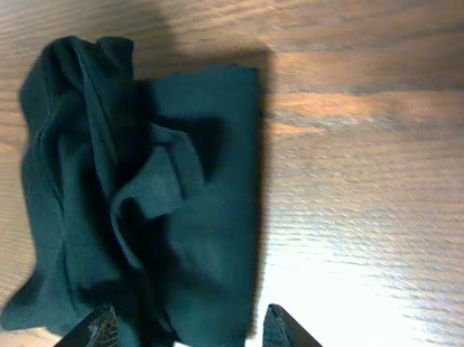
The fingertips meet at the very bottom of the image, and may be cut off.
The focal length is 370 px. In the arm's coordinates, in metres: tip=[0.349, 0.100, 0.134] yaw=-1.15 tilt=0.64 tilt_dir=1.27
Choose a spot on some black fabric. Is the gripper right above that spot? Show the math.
Black fabric: at (140, 162)
Where the gripper would land: (307, 253)
Offset right in the picture: about -0.089 m
Offset up in the picture: about 0.055 m
Picture right, in the arm's axes = (cos(yaw), sin(yaw)) = (cos(-1.15), sin(-1.15)) = (0.408, -0.913)
Picture up, in the arm's axes = (-sin(yaw), cos(yaw)) = (0.913, 0.408)
Move = offset right * picture right + offset up * picture up = -0.089 * (0.408, -0.913) + 0.055 * (0.913, 0.408) = (0.014, 0.104) m
Goal = tip + move = (0.349, 0.100) + (0.014, 0.104) = (0.363, 0.204) m
Length of the move = sqrt(0.014^2 + 0.104^2) = 0.105 m
Lined up (within 0.02 m)? 0.105 >= 0.02, so no
